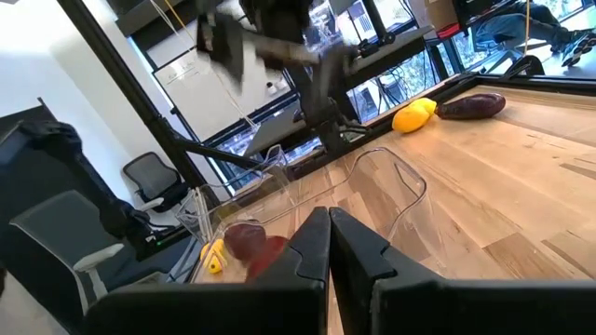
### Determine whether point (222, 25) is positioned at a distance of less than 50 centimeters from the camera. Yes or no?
Yes.

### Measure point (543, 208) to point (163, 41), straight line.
Close to 3889 millimeters.

